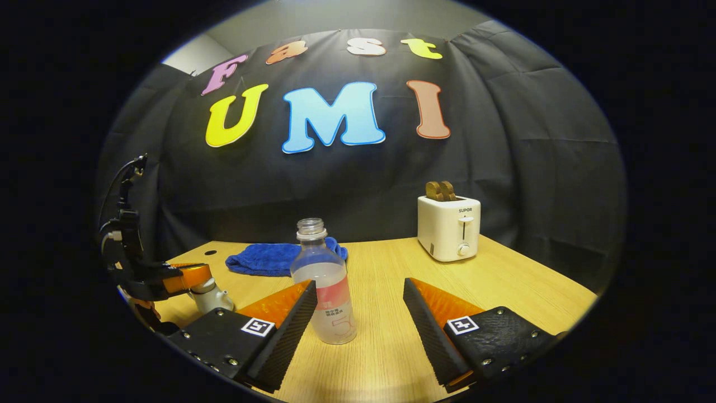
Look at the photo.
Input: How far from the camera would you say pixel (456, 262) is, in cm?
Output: Pixel (456, 262) sits about 35.9 cm away.
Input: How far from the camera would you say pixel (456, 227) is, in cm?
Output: Pixel (456, 227) sits about 34.2 cm away.
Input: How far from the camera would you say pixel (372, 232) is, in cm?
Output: Pixel (372, 232) sits about 61.1 cm away.
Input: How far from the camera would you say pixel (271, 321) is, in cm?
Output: Pixel (271, 321) sits about 7.3 cm away.
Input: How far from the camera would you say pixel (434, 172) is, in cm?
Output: Pixel (434, 172) sits about 57.3 cm away.
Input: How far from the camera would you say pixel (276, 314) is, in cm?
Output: Pixel (276, 314) sits about 8.1 cm away.
